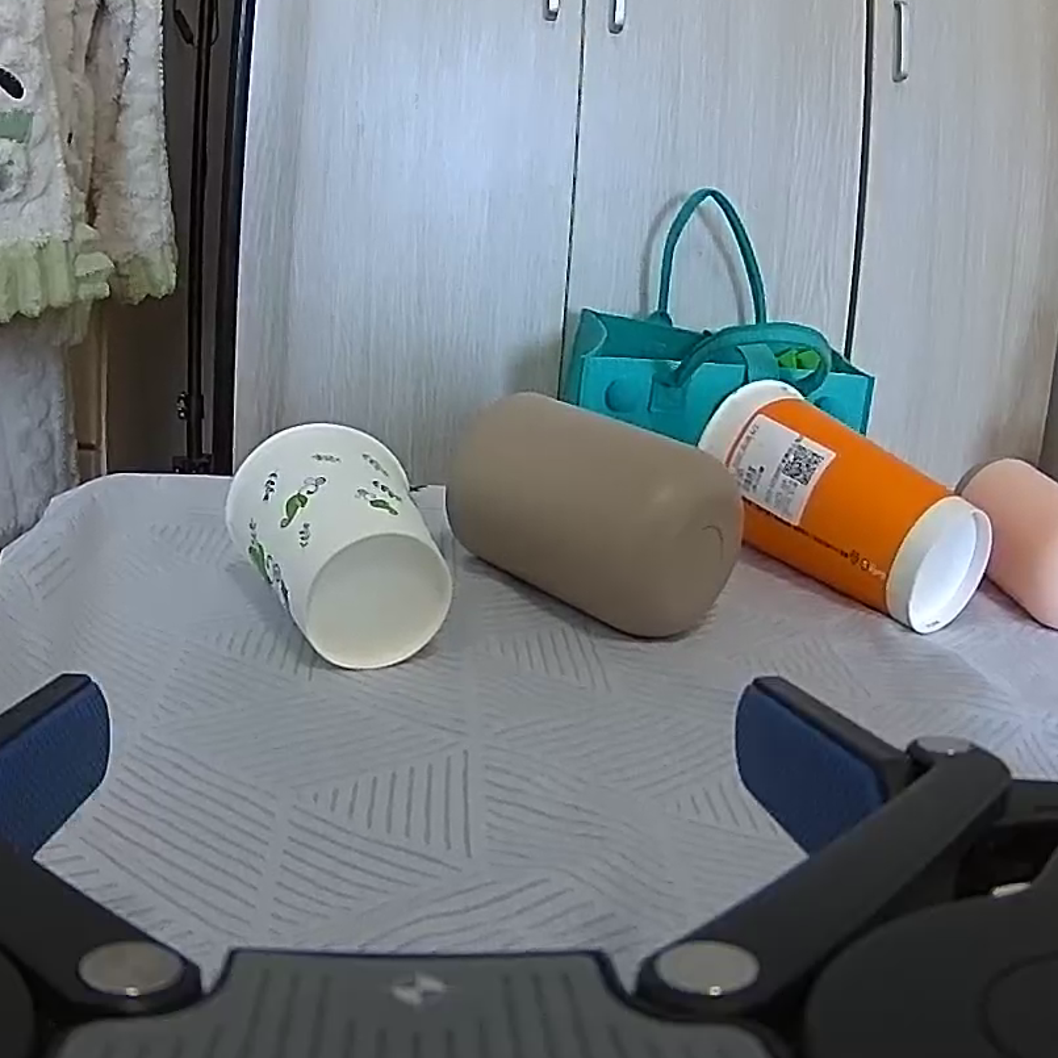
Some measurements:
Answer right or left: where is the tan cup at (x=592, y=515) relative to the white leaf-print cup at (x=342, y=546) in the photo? right
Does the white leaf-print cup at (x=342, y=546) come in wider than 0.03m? yes
